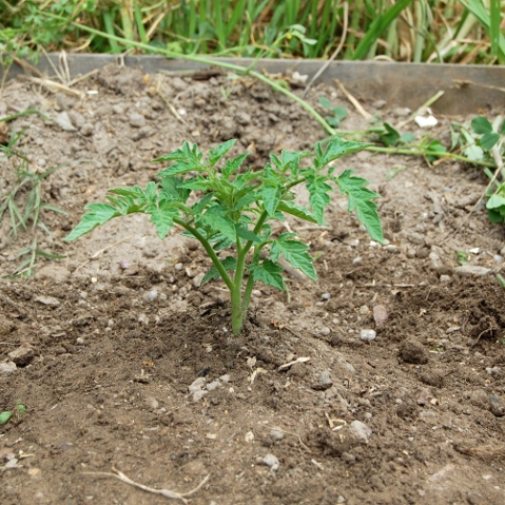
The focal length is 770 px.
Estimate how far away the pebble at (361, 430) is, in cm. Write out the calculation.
Endpoints: (349, 424), (370, 435)
Actual size ≈ 6.3 cm
Size in the image = √((370 − 349)² + (435 − 424)²) = 24 px
Distance from the camera = focal length × actual size / size in the image = 770 × 6.3 / 24 = 202.1 cm
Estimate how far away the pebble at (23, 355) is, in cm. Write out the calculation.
Endpoints: (8, 355), (35, 355)
Actual size ≈ 8.3 cm
Size in the image = 35 − 8 = 27 px
Distance from the camera = focal length × actual size / size in the image = 770 × 8.3 / 27 = 236.7 cm
